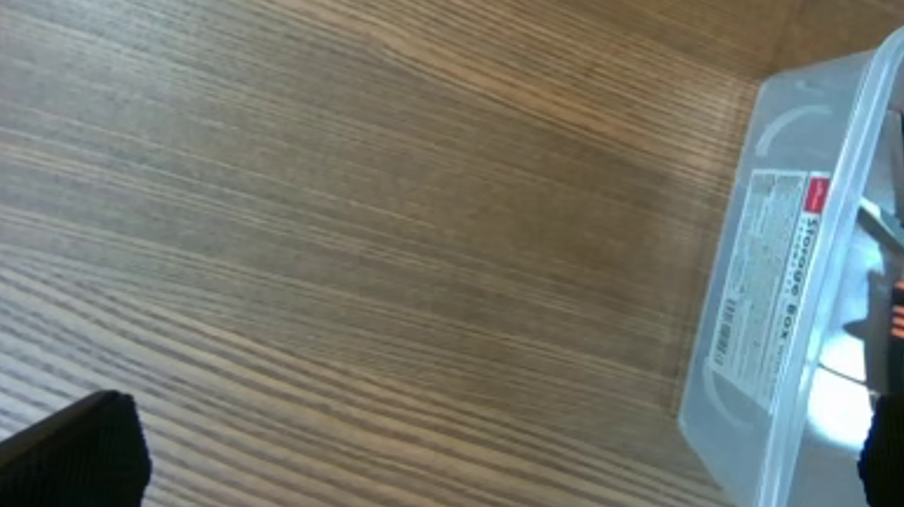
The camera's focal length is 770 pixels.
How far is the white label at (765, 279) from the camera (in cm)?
27.6
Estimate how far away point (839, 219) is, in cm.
23.2
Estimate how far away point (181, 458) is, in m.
0.296
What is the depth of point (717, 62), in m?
0.325
